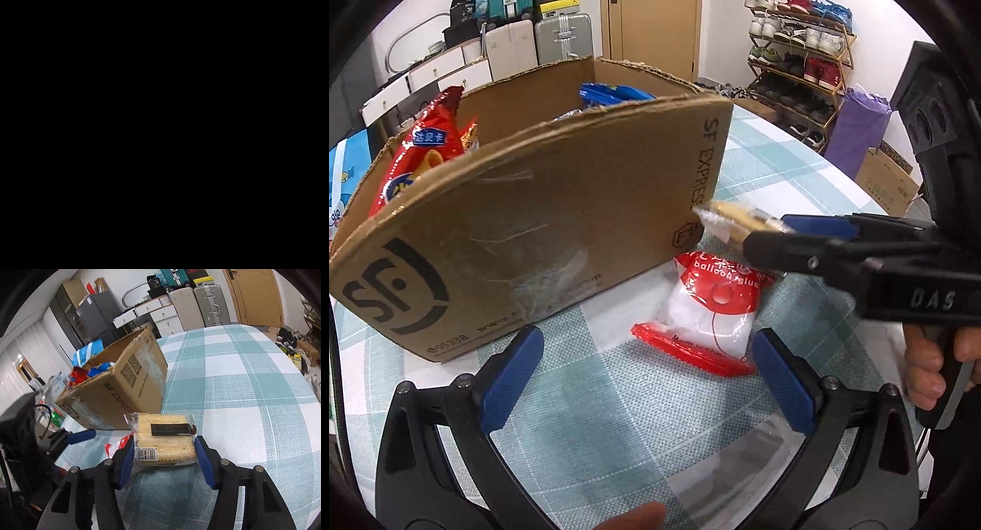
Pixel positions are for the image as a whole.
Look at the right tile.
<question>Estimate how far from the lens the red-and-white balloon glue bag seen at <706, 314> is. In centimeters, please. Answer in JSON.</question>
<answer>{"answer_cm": 11.4}</answer>
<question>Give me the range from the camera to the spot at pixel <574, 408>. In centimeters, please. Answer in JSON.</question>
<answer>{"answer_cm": 10.9}</answer>
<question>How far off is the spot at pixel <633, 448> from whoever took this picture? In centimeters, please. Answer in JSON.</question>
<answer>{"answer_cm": 9.7}</answer>
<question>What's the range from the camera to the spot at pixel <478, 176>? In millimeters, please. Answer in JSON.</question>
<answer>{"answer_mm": 61}</answer>
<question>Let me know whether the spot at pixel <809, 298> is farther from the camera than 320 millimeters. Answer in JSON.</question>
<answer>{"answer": false}</answer>
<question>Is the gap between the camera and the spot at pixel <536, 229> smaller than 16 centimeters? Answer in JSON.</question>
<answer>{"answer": true}</answer>
